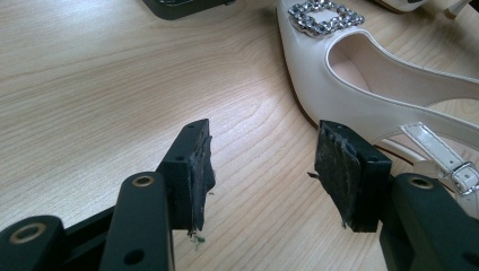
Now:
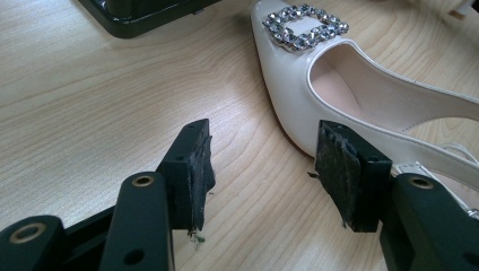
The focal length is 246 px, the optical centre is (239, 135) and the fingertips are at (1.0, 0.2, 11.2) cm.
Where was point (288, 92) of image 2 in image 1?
[308, 71]
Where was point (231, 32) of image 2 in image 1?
[257, 22]
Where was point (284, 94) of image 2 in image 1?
[303, 73]
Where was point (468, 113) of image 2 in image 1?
[471, 94]
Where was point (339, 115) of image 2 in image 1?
[353, 89]
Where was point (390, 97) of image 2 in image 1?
[400, 83]
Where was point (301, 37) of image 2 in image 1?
[321, 24]
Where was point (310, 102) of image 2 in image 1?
[327, 79]
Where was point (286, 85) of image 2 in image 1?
[306, 65]
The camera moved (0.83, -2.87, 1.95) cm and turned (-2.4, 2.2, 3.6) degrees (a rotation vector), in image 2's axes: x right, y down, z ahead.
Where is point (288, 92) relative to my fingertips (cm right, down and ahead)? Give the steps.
Match in image 1: (308, 71)
Lens distortion: small
Without the rotation = (308, 71) rotated by (2.4, -2.2, -3.6) degrees = (294, 57)
Parallax in y = 57 − 92 = -35 px
Pixels from centre = 57 − 135 = -78 px
Depth = (focal length × move down − pixels from centre × move ahead) ÷ parallax = (246 × (-2.87) − (-78) × 1.95) ÷ (-35) = (-706.02 − (-152.1)) ÷ (-35) = -553.92 ÷ (-35) = 15.8 cm
Right of the camera = (x − centre x) × depth ÷ focal length = (288 − 239) × 15.8 ÷ 246 = 3.1 cm
Down from the camera = (y − centre y) × depth ÷ focal length = (92 − 135) × 15.8 ÷ 246 = -2.8 cm
From the fingertips = (right, down, depth) − fingertips = (3.1, -2.8, 15.8) − (1.0, 0.2, 11.2) = (2.1, -3.0, 4.6) cm
Would the fingertips close on that exact spot? no
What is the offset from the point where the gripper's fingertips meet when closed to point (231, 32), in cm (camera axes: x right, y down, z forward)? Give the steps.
Match in image 1: (257, 22)
Lens distortion: small
Without the rotation = (257, 22) rotated by (2.4, -2.2, -3.6) degrees = (240, 9)
Parallax in y = 9 − 32 = -23 px
Pixels from centre = 9 − 135 = -126 px
Depth = (focal length × move down − pixels from centre × move ahead) ÷ parallax = (246 × (-2.87) − (-126) × 1.95) ÷ (-23) = (-706.02 − (-245.7)) ÷ (-23) = -460.32 ÷ (-23) = 20.0 cm
Right of the camera = (x − centre x) × depth ÷ focal length = (231 − 239) × 20.0 ÷ 246 = -0.7 cm
Down from the camera = (y − centre y) × depth ÷ focal length = (32 − 135) × 20.0 ÷ 246 = -8.4 cm
From the fingertips = (right, down, depth) − fingertips = (-0.7, -8.4, 20.0) − (1.0, 0.2, 11.2) = (-1.7, -8.6, 8.8) cm
Would the fingertips close on that exact spot? no
